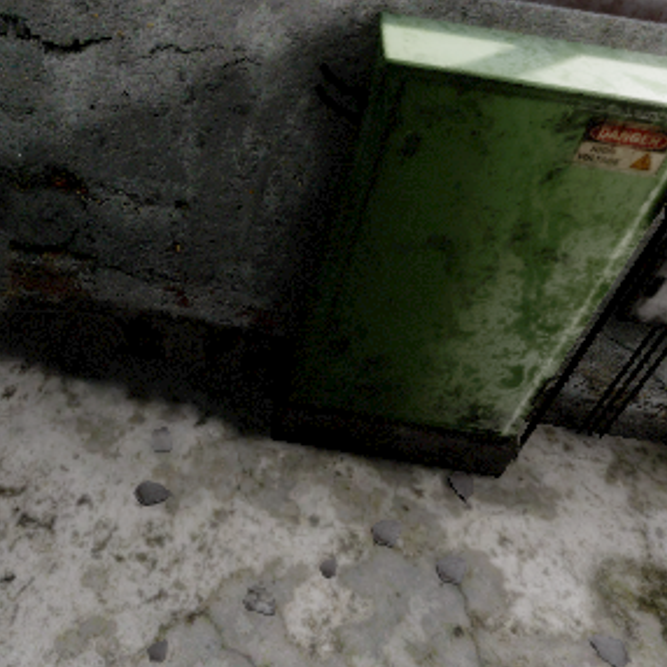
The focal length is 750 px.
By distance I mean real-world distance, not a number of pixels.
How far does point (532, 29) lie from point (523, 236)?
91 centimetres

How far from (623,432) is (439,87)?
10.3 feet

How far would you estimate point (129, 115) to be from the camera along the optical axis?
361 centimetres

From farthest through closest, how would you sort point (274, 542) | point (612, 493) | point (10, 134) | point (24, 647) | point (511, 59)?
point (612, 493) > point (274, 542) > point (10, 134) > point (24, 647) > point (511, 59)

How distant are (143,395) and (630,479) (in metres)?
3.11

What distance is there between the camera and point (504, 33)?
11.0 feet

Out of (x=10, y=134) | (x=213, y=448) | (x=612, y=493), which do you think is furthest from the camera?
(x=612, y=493)

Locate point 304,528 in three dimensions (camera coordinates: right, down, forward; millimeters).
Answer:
(-197, 1082, 4265)

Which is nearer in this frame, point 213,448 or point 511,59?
point 511,59

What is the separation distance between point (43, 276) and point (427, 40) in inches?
103

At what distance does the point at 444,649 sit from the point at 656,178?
8.07 feet

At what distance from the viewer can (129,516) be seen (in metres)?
4.02

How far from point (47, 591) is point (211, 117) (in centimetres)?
252

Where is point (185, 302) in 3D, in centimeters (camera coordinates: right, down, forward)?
(-93, -20, 450)

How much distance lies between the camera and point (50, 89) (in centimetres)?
349

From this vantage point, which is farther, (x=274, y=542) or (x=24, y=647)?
(x=274, y=542)

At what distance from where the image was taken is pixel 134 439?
4379 mm

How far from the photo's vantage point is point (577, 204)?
3.49 m

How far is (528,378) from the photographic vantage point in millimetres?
4283

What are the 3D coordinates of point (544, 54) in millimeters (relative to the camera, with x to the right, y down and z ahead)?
(846, -1169, 3259)

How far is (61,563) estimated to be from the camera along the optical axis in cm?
374

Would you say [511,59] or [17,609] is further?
[17,609]

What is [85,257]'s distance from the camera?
4.24m
